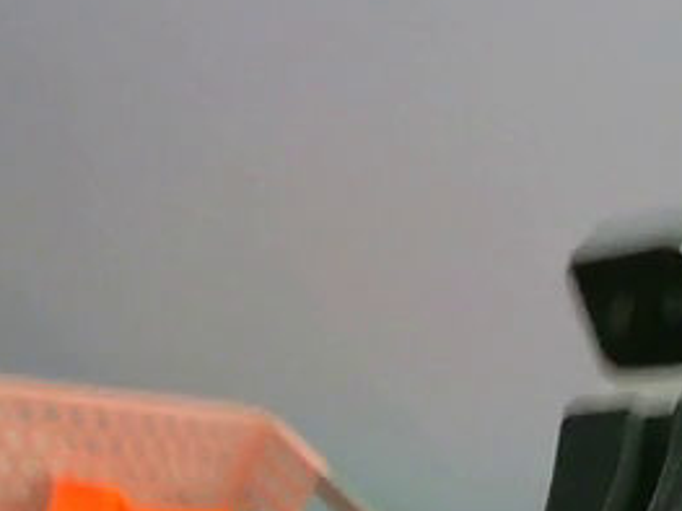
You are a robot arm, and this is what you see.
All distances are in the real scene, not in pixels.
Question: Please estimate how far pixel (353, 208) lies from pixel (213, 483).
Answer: around 20.6 cm

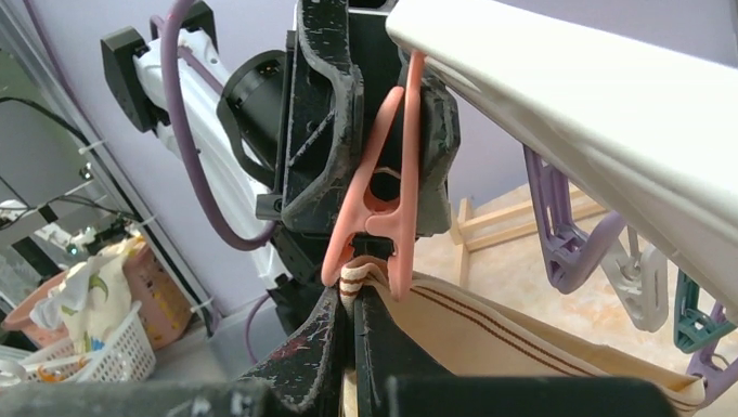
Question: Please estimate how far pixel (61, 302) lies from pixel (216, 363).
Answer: around 27.6 cm

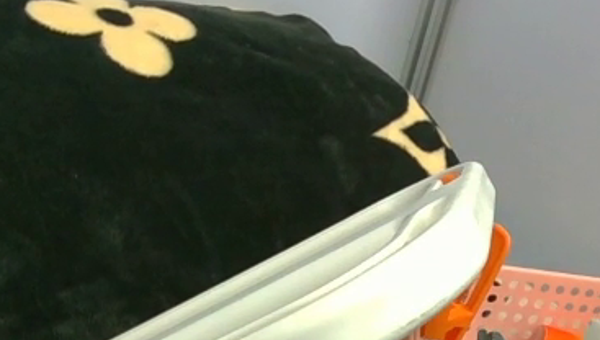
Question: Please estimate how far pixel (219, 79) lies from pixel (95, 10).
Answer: around 8.5 cm

